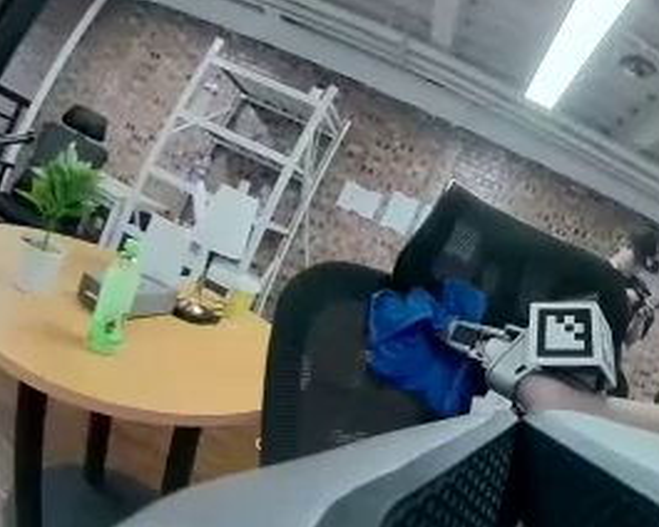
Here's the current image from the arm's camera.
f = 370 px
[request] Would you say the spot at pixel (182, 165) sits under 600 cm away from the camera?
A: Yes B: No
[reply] A
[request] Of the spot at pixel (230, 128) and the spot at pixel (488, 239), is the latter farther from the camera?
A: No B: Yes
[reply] A
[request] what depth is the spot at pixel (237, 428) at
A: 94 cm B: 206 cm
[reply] B
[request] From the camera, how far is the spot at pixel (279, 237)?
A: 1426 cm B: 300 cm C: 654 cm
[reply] B
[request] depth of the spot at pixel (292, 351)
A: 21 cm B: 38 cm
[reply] B
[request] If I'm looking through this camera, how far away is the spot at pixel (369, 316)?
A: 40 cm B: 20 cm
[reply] A
